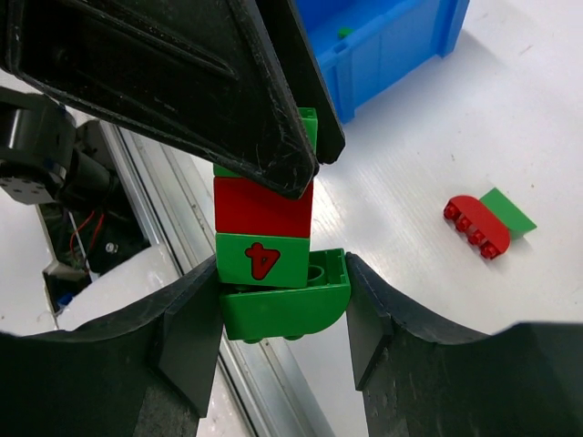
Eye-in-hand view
Give me the depth of the spot at <163, 321>. Tell me briefly.

The camera is 0.082 m from the spot at <163, 321>.

I want the one farther from the camera, the spot at <352, 175> or the spot at <164, 123>. Tell me briefly.

I'd go with the spot at <352, 175>.

Quick one: depth of the spot at <181, 225>? Tell me briefly.

0.404 m, roughly.

Of the spot at <87, 136> and the spot at <325, 234>, which has the smaller depth? Tell me briefly.

Pretty sure it's the spot at <325, 234>.

how far between the spot at <87, 136> and the spot at <352, 175>
Tell me briefly.

Somewhere around 0.338 m.

